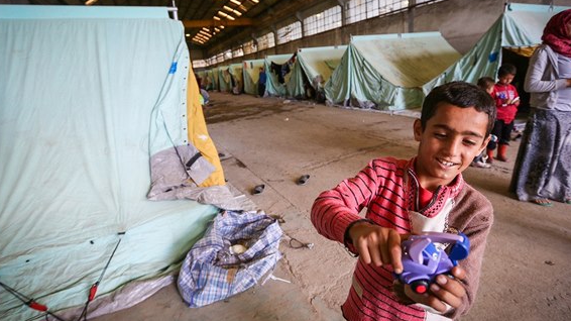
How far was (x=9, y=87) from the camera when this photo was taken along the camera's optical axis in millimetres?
2004

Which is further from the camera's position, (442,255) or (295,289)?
(295,289)

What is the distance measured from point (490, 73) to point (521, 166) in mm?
3760

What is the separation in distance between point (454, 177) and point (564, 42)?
239cm

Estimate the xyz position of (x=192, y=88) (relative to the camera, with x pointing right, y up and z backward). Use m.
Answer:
(-0.84, 0.65, -2.51)

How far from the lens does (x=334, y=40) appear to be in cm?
1440

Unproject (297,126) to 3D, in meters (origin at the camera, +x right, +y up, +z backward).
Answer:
(0.28, 0.82, -6.69)

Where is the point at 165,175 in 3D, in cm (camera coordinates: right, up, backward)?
(-96, -12, -223)

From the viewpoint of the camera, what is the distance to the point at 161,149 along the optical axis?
228 centimetres

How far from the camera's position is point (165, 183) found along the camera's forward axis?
2202 millimetres

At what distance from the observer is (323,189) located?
128 inches

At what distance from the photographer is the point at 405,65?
7756 millimetres

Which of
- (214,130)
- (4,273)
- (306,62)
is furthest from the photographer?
(306,62)

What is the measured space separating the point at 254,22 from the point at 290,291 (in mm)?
22486

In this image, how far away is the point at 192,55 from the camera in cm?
3710

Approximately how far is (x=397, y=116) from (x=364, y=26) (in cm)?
763

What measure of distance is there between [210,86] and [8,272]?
21.5 meters

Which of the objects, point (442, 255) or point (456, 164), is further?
point (456, 164)

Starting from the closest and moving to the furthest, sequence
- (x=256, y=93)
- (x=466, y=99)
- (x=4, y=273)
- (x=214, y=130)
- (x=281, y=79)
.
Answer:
1. (x=466, y=99)
2. (x=4, y=273)
3. (x=214, y=130)
4. (x=281, y=79)
5. (x=256, y=93)

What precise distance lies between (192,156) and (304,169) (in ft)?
6.41

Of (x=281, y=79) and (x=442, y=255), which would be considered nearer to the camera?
(x=442, y=255)

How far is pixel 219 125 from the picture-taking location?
7.75 metres

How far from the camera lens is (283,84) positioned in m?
12.3
